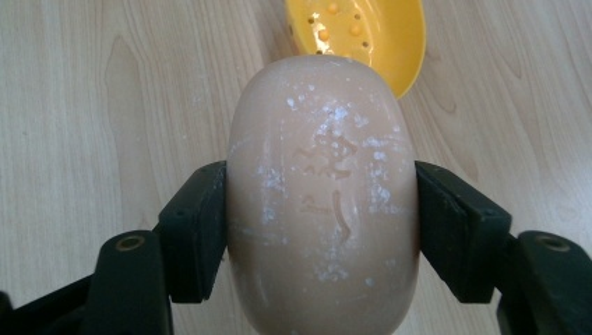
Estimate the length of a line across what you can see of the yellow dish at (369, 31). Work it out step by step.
Actual span ≈ 7.1 cm
Opposite edges: (298, 48), (423, 48)
Span in the image = 423 − 298 = 125 px
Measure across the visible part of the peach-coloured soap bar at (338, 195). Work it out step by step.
Actual span ≈ 5.1 cm
Opposite edges: (228, 195), (415, 195)
Span in the image = 415 − 228 = 187 px
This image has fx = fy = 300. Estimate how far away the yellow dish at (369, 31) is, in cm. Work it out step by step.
Distance from the camera = focal length × actual span ÷ span in the image = 300 × 7.1 ÷ 125 = 17.0 cm
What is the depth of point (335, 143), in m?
0.08
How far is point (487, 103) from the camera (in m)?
0.22
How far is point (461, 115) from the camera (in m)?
0.22
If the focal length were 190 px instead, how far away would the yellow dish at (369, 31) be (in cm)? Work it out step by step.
Distance from the camera = focal length × actual span ÷ span in the image = 190 × 7.1 ÷ 125 = 10.8 cm
